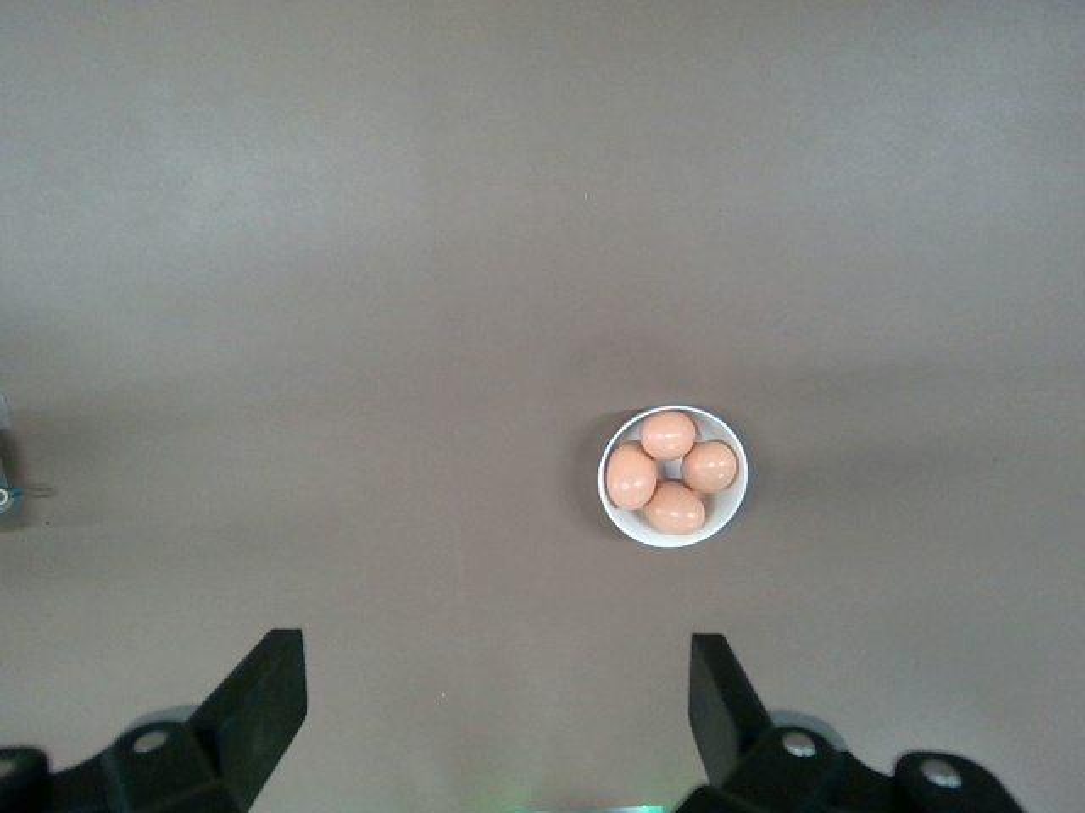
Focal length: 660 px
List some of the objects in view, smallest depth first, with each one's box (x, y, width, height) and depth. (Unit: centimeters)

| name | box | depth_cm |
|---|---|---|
| brown egg | [641, 410, 56, 51] | 50.5 |
| brown egg | [682, 440, 57, 53] | 51.2 |
| brown egg | [605, 442, 53, 68] | 51.6 |
| brown egg | [644, 481, 61, 54] | 51.9 |
| white bowl | [598, 405, 150, 144] | 52.8 |

